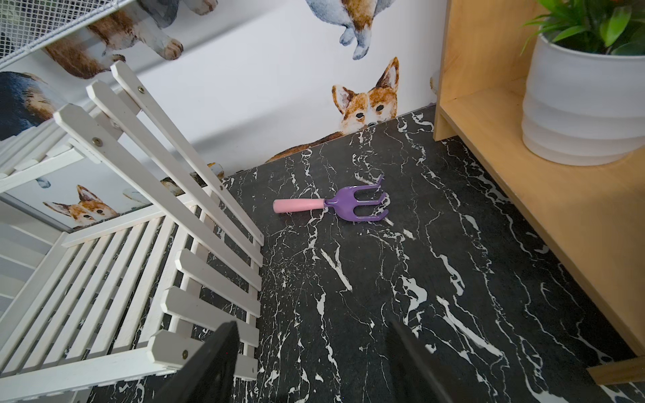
### Please say distance from gripper finger tip until the purple-and-pink toy fork near <343, 202>.
(A) 15.0cm (B) 31.5cm
(B) 31.5cm

